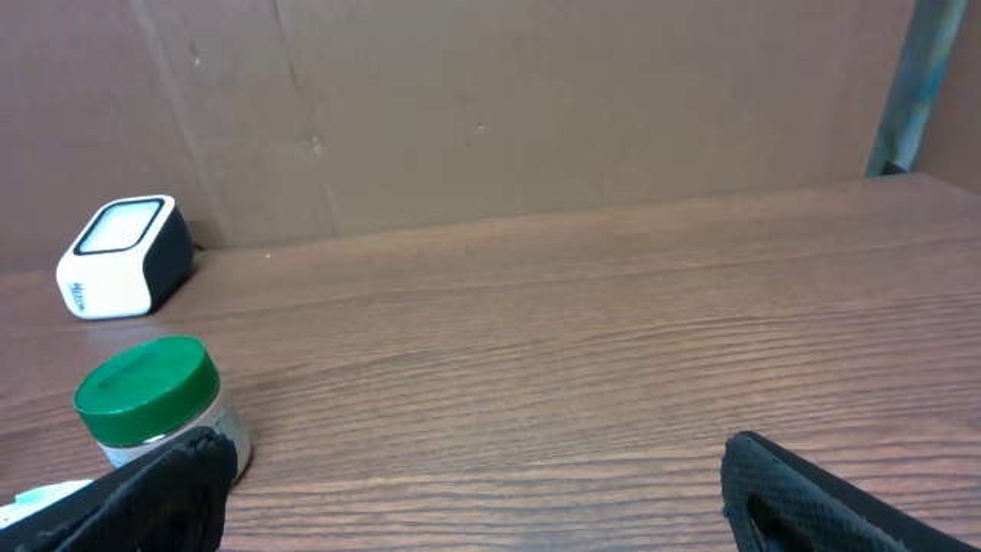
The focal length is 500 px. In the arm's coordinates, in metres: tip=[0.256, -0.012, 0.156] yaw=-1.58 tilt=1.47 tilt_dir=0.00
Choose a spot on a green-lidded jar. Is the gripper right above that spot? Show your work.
Green-lidded jar: at (150, 396)
Where the gripper would land: below the picture
Gap right in the picture: about -0.186 m
Gap up in the picture: about 0.125 m
Picture right, in the arm's axes = (cos(yaw), sin(yaw)) = (cos(-1.58), sin(-1.58)) = (-0.009, -1.000)
Picture up, in the arm's axes = (-sin(yaw), cos(yaw)) = (1.000, -0.009)
Move = gap right * picture right + gap up * picture up = -0.186 * (-0.009, -1.000) + 0.125 * (1.000, -0.009) = (0.127, 0.185) m
Target = tip + move = (0.256, -0.012) + (0.127, 0.185) = (0.383, 0.173) m
Distance to move = sqrt(0.127^2 + 0.185^2) = 0.224 m
Lined up (within 0.02 m)? 0.224 >= 0.02, so no
